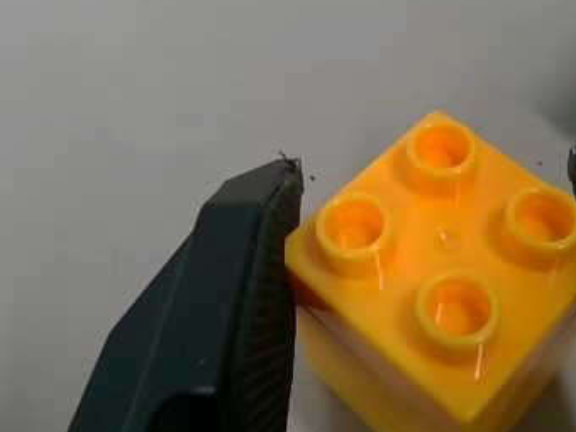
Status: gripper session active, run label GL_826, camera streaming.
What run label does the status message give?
The run label is GL_826.
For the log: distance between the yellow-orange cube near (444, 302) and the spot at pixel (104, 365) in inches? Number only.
1.5
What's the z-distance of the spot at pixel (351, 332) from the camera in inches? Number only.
3.2
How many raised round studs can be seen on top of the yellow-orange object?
There are four raised round studs on top.
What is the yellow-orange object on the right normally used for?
Building and stacking in play
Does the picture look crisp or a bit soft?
A bit soft
